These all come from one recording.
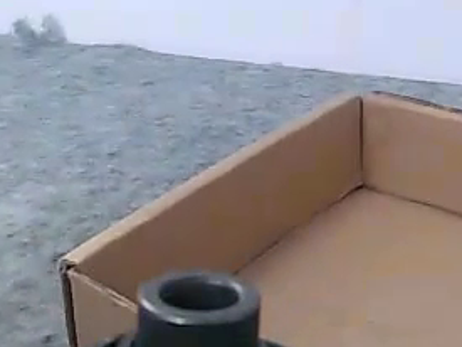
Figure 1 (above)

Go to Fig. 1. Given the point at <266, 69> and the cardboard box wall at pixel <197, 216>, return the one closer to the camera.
the cardboard box wall at pixel <197, 216>

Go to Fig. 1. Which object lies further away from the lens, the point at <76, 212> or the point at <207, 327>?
the point at <76, 212>

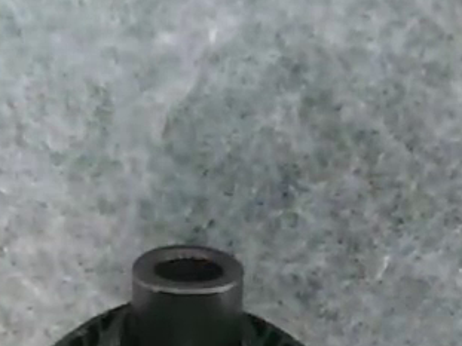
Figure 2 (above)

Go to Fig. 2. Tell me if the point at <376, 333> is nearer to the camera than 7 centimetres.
nope

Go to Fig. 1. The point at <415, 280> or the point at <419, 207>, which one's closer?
the point at <415, 280>

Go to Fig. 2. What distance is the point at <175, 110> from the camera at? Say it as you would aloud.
thirteen centimetres

